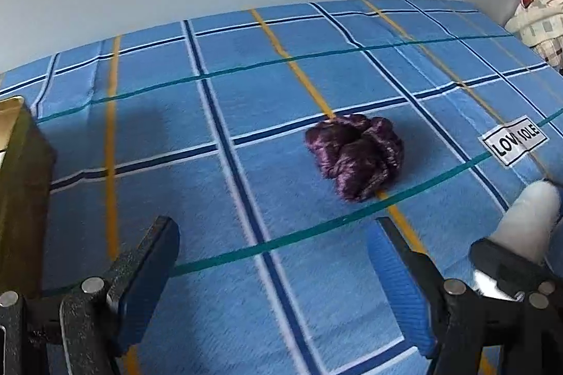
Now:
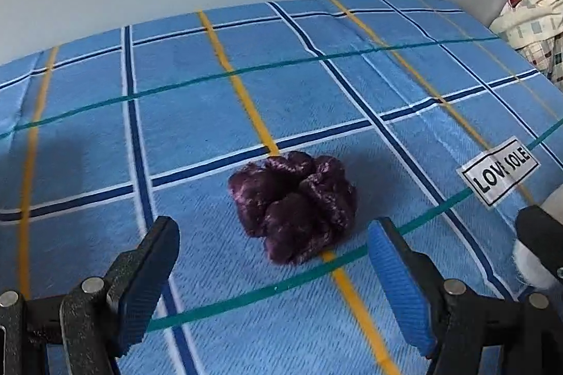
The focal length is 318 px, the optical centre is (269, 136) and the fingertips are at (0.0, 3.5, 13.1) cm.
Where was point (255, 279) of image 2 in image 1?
[328, 213]
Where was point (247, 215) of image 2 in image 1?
[325, 155]
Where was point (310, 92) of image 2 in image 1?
[356, 75]
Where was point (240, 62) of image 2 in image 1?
[294, 51]
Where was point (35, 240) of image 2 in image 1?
[123, 193]
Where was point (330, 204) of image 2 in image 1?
[387, 148]
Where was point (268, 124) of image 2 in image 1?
[325, 98]
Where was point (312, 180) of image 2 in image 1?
[371, 130]
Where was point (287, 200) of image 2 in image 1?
[356, 143]
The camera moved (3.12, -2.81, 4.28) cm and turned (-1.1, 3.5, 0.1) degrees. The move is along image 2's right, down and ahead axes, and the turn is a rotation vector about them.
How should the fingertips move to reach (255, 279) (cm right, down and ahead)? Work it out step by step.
In image 1: (328, 213)
Lens distortion: too large to triangulate
Depth by eye ≈ 14.5 cm
Right of the camera ≈ -0.7 cm
Down from the camera ≈ 7.1 cm
From the fingertips = (right, down, depth) − fingertips = (-0.7, 7.1, 14.5) − (0.0, 3.5, 13.1) = (-0.7, 3.6, 1.4) cm
Between the fingers? no
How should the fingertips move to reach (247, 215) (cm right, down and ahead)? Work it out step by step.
In image 1: (325, 155)
Lens distortion: small
Corrected for the turn = (325, 155) rotated by (1.1, -3.5, -0.1) degrees = (305, 149)
Parallax in y = 149 − 215 = -66 px
Pixels from centre = 149 − 136 = 13 px
Depth = (focal length × move down − pixels from centre × move ahead) ÷ parallax = (318 × (-2.81) − 13 × 4.28) ÷ (-66) = (-893.58 − 55.64) ÷ (-66) = -949.22 ÷ (-66) = 14.4 cm
Right of the camera = (x − centre x) × depth ÷ focal length = (247 − 269) × 14.4 ÷ 318 = -1.0 cm
Down from the camera = (y − centre y) × depth ÷ focal length = (215 − 136) × 14.4 ÷ 318 = 3.6 cm
From the fingertips = (right, down, depth) − fingertips = (-1.0, 3.6, 14.4) − (0.0, 3.5, 13.1) = (-1.0, 0.1, 1.3) cm
Between the fingers? maybe
